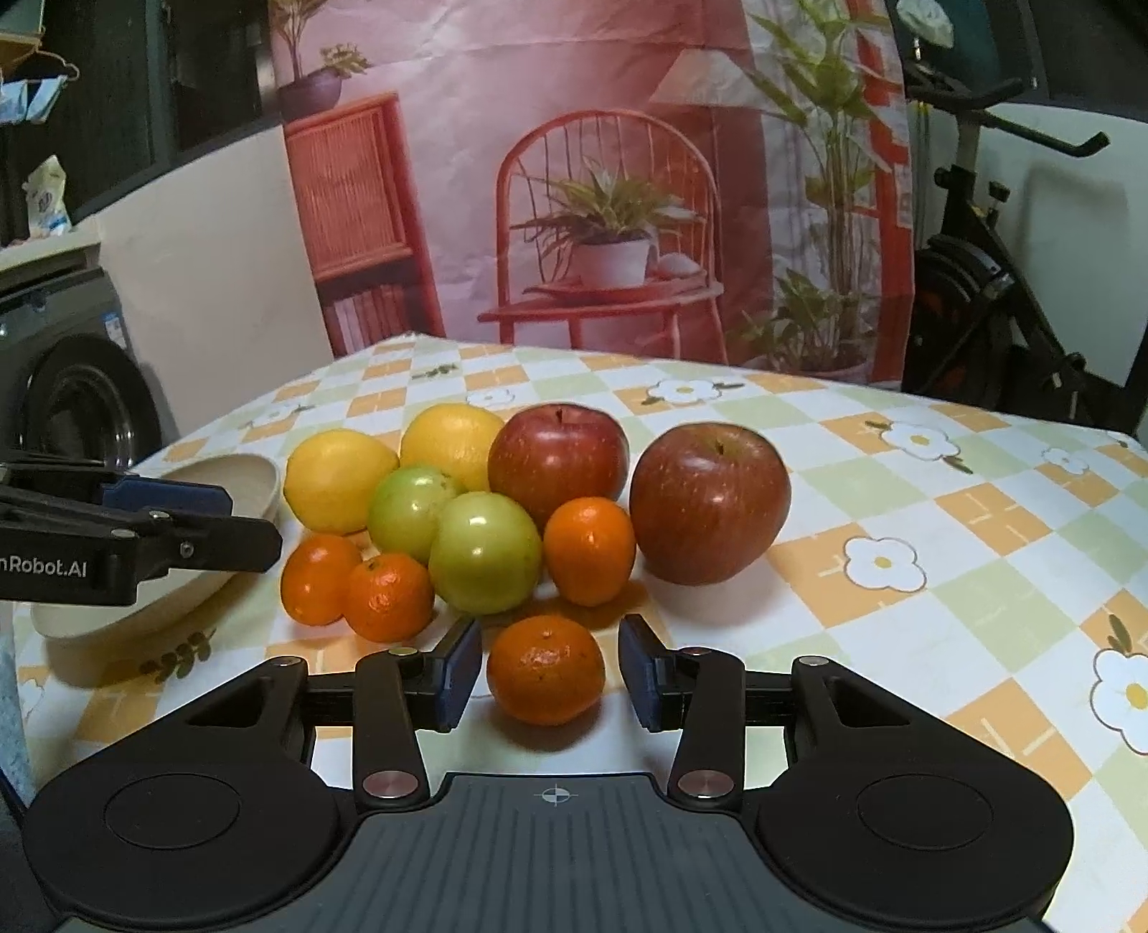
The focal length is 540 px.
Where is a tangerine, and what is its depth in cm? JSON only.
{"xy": [544, 665], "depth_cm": 15.1}
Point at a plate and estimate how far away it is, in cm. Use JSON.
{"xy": [252, 481], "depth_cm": 32.4}
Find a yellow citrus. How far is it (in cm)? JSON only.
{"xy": [336, 471], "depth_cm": 25.4}
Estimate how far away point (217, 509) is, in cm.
19.4
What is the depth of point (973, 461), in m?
0.26
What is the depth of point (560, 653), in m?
0.15
